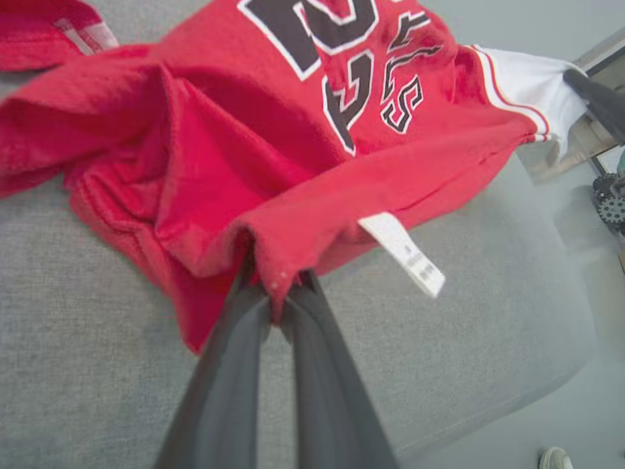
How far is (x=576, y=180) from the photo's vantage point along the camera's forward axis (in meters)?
2.670

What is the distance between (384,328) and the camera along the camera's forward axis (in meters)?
0.227

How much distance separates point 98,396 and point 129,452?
2.6 cm

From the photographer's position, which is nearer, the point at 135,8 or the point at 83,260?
the point at 83,260

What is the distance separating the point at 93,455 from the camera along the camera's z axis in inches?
4.53

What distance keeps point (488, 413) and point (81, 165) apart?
1.126 feet

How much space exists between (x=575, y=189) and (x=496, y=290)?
2775mm

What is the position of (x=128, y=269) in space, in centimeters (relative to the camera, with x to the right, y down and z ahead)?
(-8.1, 1.6, 13.8)

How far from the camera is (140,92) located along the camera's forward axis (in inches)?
4.95

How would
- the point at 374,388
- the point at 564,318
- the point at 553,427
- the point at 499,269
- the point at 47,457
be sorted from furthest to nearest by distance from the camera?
1. the point at 553,427
2. the point at 564,318
3. the point at 499,269
4. the point at 374,388
5. the point at 47,457

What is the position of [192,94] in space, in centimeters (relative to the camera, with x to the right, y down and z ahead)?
(-5.0, -5.9, 13.3)

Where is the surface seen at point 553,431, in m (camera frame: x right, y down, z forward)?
(0.659, 0.541, 0.984)

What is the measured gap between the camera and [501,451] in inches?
31.61

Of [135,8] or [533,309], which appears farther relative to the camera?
[533,309]

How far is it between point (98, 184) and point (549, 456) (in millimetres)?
1138

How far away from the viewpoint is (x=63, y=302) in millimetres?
119

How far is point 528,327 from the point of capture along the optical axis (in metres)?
0.369

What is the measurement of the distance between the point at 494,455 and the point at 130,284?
0.934 meters

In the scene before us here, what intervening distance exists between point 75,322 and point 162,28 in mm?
182

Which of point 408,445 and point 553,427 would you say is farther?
point 553,427

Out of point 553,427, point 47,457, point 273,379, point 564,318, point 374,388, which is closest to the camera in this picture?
point 47,457

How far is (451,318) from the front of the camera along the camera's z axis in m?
0.279

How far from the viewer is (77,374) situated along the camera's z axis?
0.117 m
